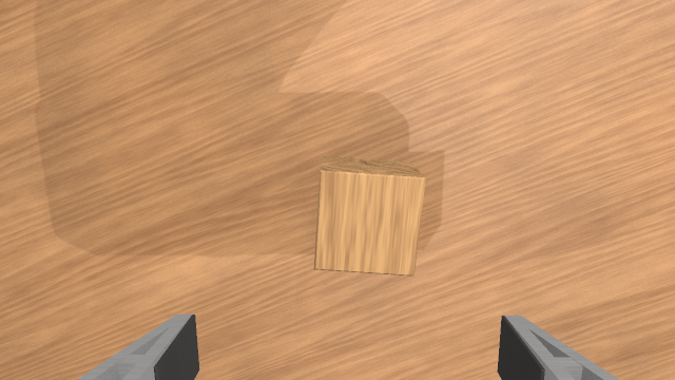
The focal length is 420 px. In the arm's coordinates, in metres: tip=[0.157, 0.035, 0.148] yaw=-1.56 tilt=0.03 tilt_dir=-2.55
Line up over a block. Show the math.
Block: at (368, 215)
Spot straight below the gripper: (344, 252)
Gap right in the picture: about 0.008 m
Gap up in the picture: about 0.028 m
Picture right, in the arm's axes = (cos(yaw), sin(yaw)) = (cos(-1.56), sin(-1.56)) = (0.011, -1.000)
Picture up, in the arm's axes = (-sin(yaw), cos(yaw)) = (1.000, 0.011)
Move = gap right * picture right + gap up * picture up = 0.008 * (0.011, -1.000) + 0.028 * (1.000, 0.011) = (0.028, -0.008) m
Target = tip + move = (0.157, 0.035) + (0.028, -0.008) = (0.185, 0.027) m
Distance to move = sqrt(0.028^2 + (-0.008)^2) = 0.029 m
Lined up before the move (within 0.02 m)? 0.029 >= 0.02, so no
